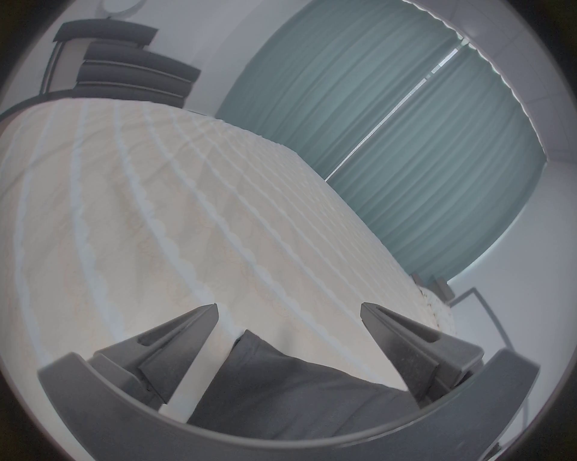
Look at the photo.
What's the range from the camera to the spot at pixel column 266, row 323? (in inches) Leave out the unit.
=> 5.9
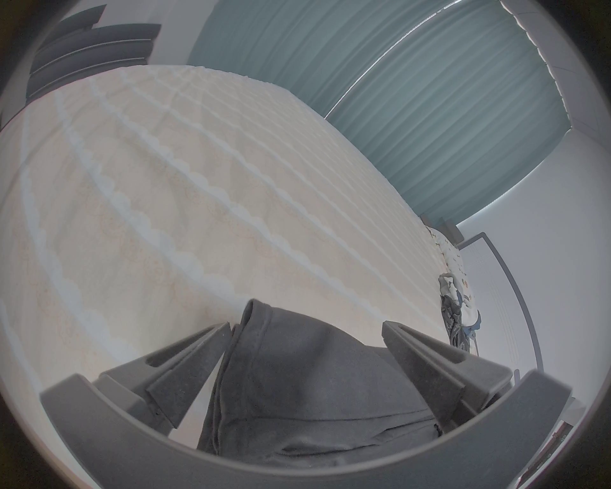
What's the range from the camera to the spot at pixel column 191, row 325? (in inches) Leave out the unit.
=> 3.6
